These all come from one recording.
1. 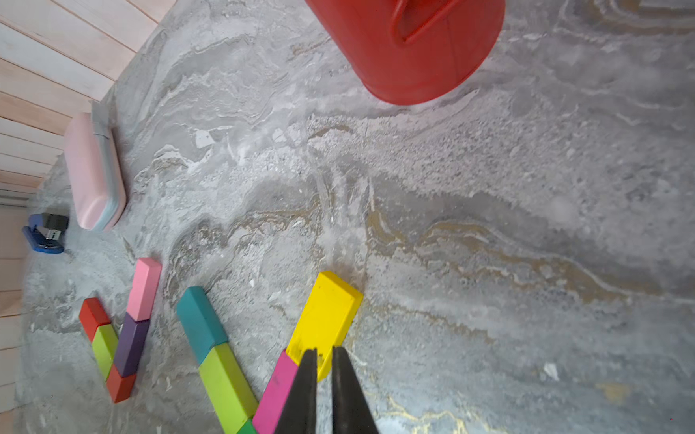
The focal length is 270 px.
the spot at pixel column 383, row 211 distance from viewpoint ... 18.0 cm
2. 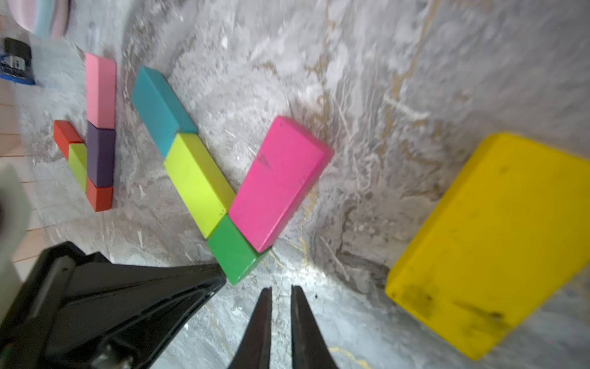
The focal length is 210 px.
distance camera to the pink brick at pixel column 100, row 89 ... 19.5 cm
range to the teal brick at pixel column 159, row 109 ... 14.2 cm
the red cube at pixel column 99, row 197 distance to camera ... 23.3 cm
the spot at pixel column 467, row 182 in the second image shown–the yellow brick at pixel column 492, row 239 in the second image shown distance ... 1.7 cm
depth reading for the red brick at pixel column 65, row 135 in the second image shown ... 26.6 cm
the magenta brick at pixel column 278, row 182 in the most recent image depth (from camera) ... 9.8 cm
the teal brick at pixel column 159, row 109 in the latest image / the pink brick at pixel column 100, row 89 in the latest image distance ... 10.8 cm
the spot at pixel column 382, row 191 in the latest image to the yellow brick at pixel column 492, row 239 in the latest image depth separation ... 2.8 cm
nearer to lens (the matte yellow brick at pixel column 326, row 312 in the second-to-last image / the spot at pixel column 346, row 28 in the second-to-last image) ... The spot at pixel column 346, row 28 in the second-to-last image
